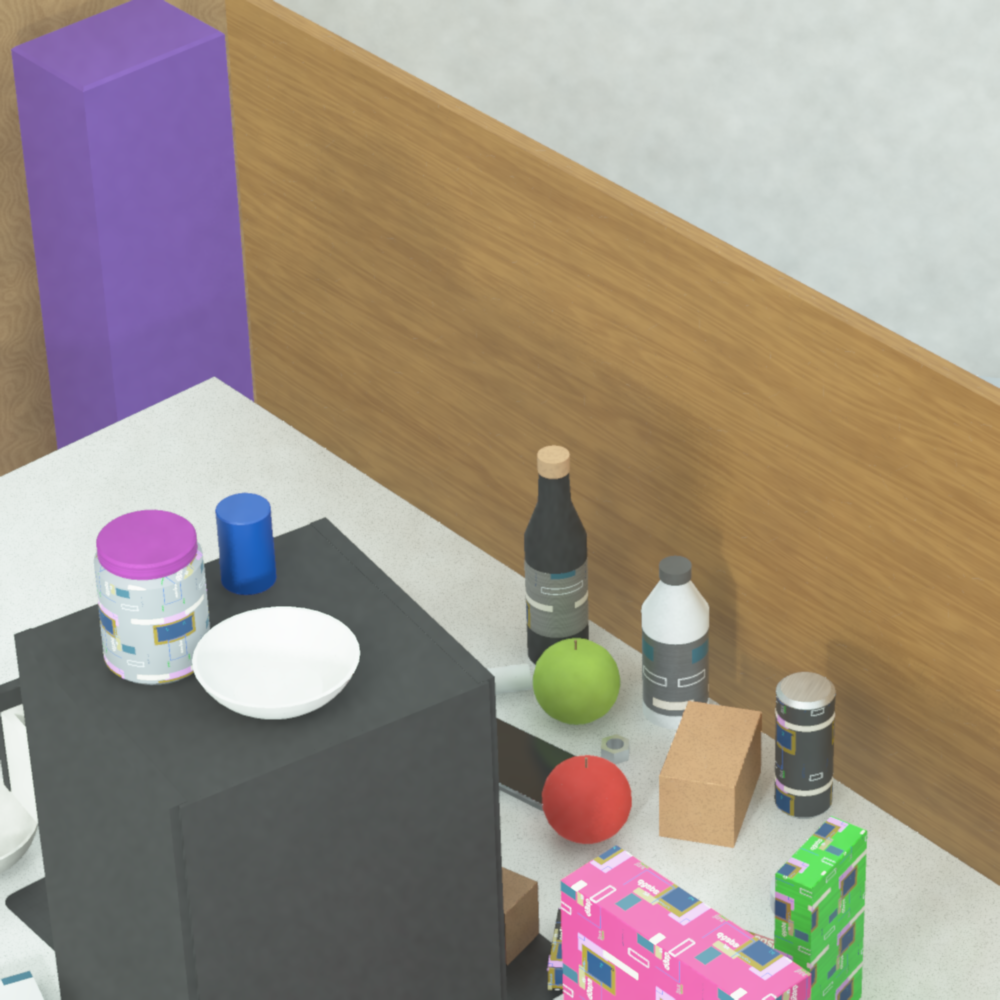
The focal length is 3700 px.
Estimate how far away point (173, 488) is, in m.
3.842
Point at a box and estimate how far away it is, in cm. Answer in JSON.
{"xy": [710, 774], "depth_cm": 331.7}
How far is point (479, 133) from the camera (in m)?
3.556
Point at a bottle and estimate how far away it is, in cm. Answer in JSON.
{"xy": [555, 560], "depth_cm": 349.2}
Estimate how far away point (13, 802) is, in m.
3.384
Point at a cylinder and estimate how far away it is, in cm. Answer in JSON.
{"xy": [245, 543], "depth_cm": 298.2}
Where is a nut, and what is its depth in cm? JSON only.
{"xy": [615, 749], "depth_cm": 346.4}
